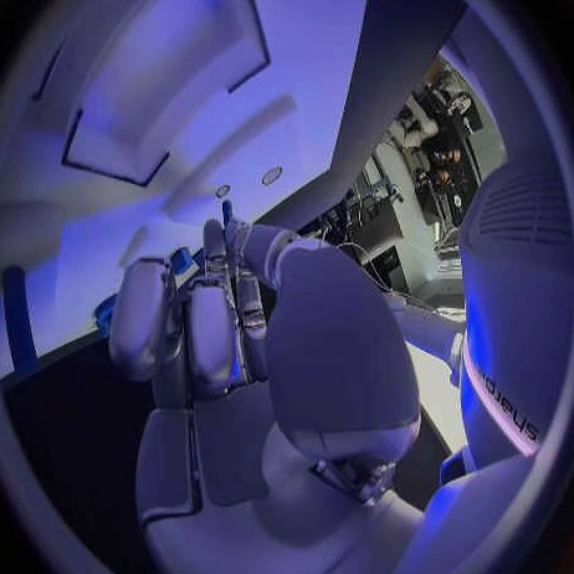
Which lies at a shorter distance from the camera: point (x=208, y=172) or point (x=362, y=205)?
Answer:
point (x=208, y=172)
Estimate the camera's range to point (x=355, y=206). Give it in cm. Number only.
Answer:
137.5
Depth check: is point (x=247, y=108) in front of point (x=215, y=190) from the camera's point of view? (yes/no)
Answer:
Yes.
